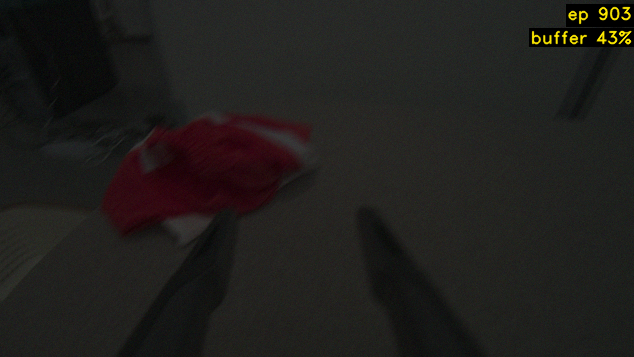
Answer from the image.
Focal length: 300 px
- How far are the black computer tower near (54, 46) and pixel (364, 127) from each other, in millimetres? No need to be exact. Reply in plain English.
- The vector from the black computer tower near (54, 46) to pixel (364, 127) has a length of 1412 millimetres.
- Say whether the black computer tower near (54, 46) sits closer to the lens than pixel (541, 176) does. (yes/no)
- No.
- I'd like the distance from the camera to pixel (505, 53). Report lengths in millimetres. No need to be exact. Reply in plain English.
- Pixel (505, 53) is at a depth of 635 millimetres.
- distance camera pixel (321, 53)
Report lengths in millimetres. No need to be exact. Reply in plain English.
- Looking through the camera, pixel (321, 53) is about 715 millimetres away.
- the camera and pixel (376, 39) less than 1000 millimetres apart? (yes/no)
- Yes.
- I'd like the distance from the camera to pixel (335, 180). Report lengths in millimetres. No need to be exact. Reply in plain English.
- Measured from the camera, pixel (335, 180) is 279 millimetres away.
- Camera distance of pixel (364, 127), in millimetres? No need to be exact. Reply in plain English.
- From where the picture was taken, pixel (364, 127) is about 377 millimetres away.
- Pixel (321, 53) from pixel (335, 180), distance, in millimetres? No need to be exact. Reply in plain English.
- The actual distance between pixel (321, 53) and pixel (335, 180) is close to 525 millimetres.
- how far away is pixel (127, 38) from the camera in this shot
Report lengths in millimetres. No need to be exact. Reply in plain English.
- From the viewpoint of this photo, pixel (127, 38) is 2602 millimetres away.
